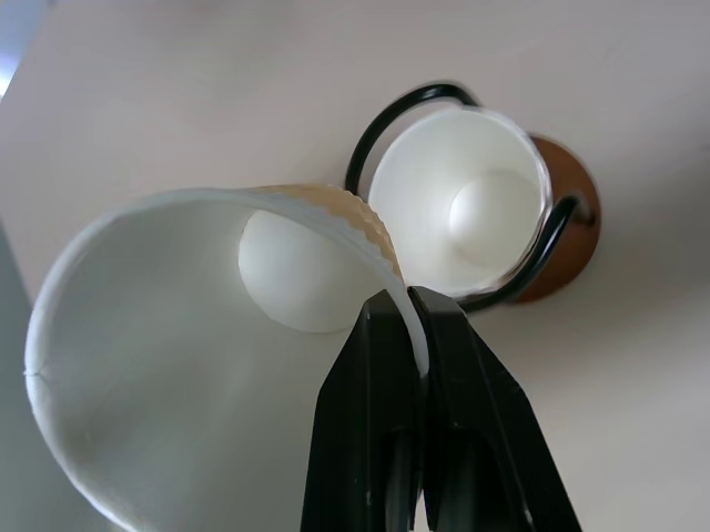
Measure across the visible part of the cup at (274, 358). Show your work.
Actual size ~ 6.7 cm
Edges: (25, 368), (426, 352)
Size in pixels = sqrt((426 - 25)**2 + (368 - 352)**2) = 401 px
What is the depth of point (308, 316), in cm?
15.1
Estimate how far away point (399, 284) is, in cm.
7.2
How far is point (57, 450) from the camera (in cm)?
7.5
